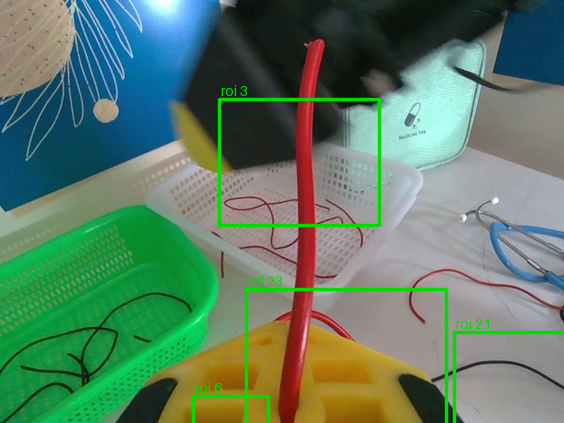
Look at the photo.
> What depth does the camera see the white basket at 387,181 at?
20.3 in
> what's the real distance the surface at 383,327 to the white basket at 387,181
8.3 in
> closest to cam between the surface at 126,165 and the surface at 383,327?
the surface at 383,327
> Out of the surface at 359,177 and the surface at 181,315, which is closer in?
the surface at 181,315
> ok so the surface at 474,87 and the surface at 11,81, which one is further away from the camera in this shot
the surface at 474,87
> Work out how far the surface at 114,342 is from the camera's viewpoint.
17.5 in
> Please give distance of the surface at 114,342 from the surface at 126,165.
11.2 in
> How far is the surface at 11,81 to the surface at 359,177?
19.5 in
